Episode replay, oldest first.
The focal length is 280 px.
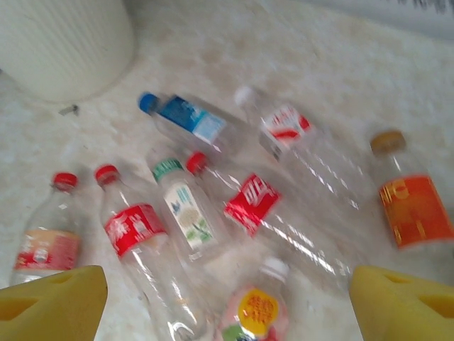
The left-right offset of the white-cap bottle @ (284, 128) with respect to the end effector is 7.2cm right.
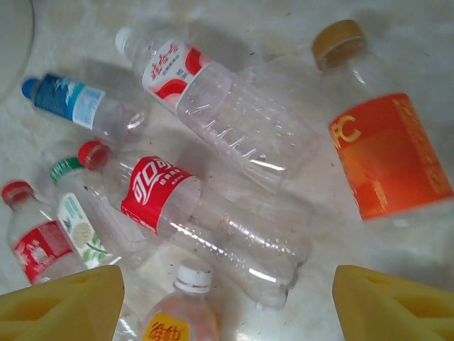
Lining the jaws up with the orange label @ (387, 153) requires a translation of 10.2cm right and 0.7cm up.
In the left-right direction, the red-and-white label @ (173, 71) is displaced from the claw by 4.5cm left.
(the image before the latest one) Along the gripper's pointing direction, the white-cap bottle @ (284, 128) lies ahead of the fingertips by 27.2cm.
